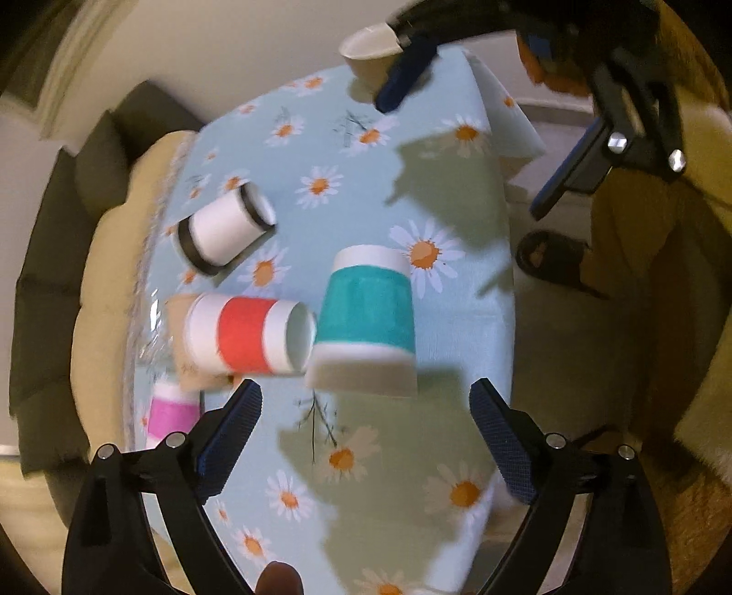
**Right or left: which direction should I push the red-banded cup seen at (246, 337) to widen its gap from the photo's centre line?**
left

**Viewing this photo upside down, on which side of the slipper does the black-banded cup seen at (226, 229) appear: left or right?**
right

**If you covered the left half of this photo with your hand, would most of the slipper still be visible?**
yes

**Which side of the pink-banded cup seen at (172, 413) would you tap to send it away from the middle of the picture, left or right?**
right

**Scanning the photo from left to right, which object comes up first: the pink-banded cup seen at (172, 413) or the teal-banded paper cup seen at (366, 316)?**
the pink-banded cup

